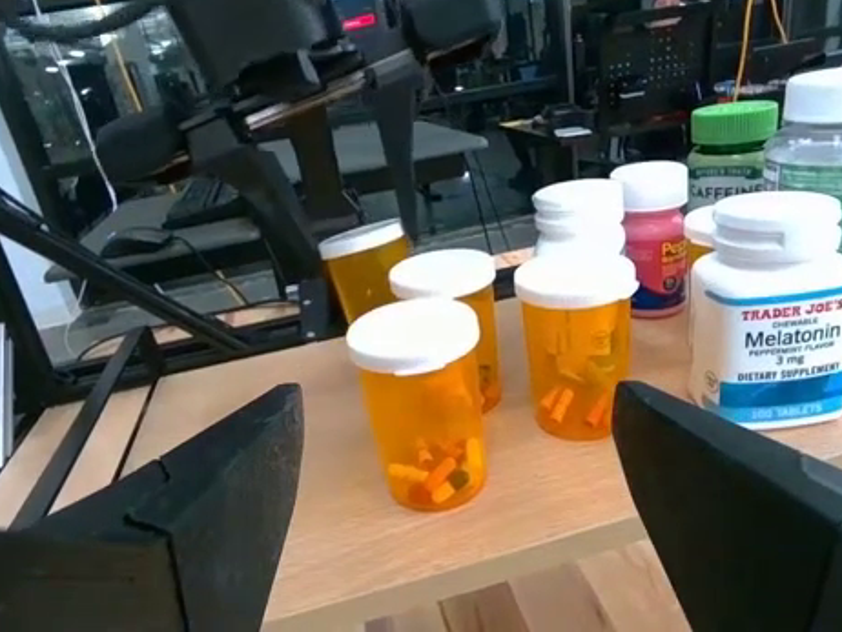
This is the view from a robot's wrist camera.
- How far are the fingers' ends from the orange bottle at <418, 405>, in m? Leave out the unit.
= 0.085
- Is the white melatonin bottle at <780, 314> left or right of the robot hand?
= right
